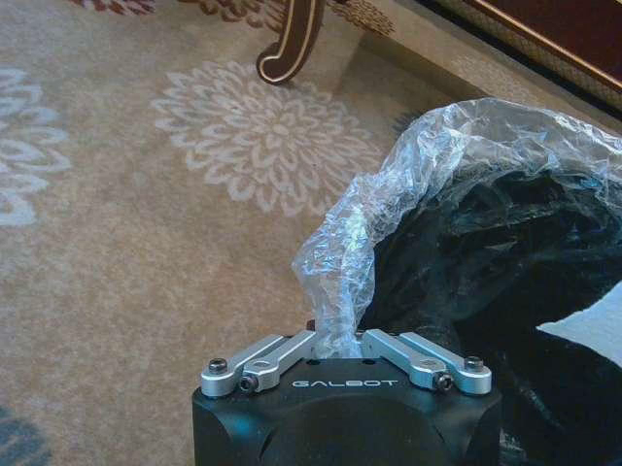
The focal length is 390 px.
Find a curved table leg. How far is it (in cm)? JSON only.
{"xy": [282, 60], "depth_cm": 80.0}
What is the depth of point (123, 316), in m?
0.429
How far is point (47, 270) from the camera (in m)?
0.428
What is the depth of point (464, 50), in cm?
155.6
